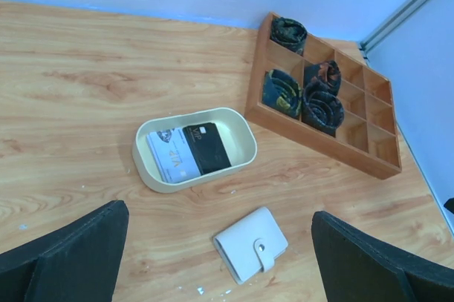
1. What is the length of the black card at its widest or tallest, whichever is longer?
About 3.2 inches.
2. Give an estimate of the distance between the black card at (203,140) and the tray at (363,145).
About 14.0 inches.
3. Report the depth value at the black card.
About 20.3 inches.
